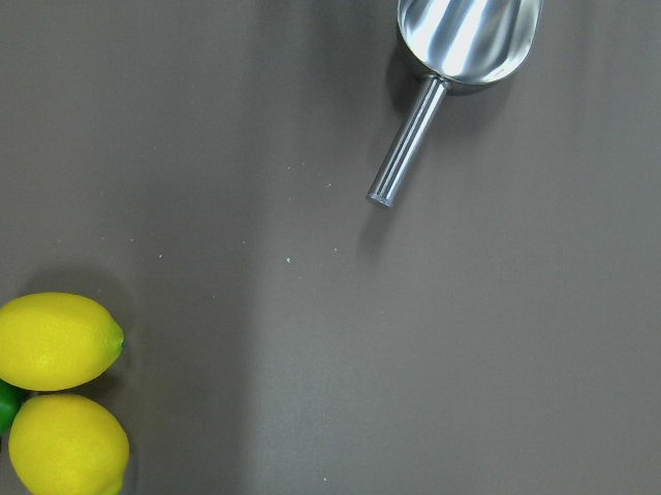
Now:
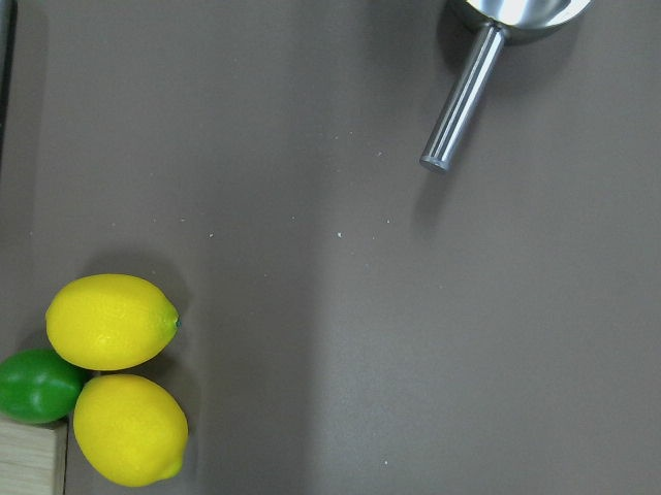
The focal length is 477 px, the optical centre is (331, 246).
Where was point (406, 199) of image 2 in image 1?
[352, 229]
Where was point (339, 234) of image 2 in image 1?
[288, 260]
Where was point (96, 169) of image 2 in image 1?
[43, 185]
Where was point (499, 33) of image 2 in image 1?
[441, 85]
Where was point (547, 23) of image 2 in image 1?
[484, 78]
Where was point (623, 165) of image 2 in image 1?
[546, 207]
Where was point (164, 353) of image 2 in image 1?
[108, 373]
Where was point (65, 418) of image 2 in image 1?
[0, 440]
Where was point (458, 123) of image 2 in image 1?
[401, 165]
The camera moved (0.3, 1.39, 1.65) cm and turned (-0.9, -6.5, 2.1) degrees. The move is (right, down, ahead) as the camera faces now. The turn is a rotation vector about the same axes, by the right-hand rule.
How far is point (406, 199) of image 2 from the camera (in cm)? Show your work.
Match in image 1: (352, 229)
Lens distortion: small
Corrected for the turn = (352, 229) rotated by (0.9, 6.5, -2.1) degrees = (406, 219)
Shift in y = 219 − 199 = 20 px
Pixels from centre = 219 − 246 = -27 px
Depth = (focal length × move down − pixels from centre × move ahead) ÷ shift = (477 × 1.39 − (-27) × 1.65) ÷ 20 = (663.03 − (-44.55)) ÷ 20 = 707.58 ÷ 20 = 35.4 cm
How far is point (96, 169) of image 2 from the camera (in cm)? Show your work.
Match in image 1: (43, 185)
Lens distortion: small
Corrected for the turn = (43, 185) rotated by (0.9, 6.5, -2.1) degrees = (110, 190)
Shift in y = 190 − 169 = 21 px
Pixels from centre = 190 − 246 = -56 px
Depth = (focal length × move down − pixels from centre × move ahead) ÷ shift = (477 × 1.39 − (-56) × 1.65) ÷ 21 = (663.03 − (-92.4)) ÷ 21 = 755.43 ÷ 21 = 36.0 cm
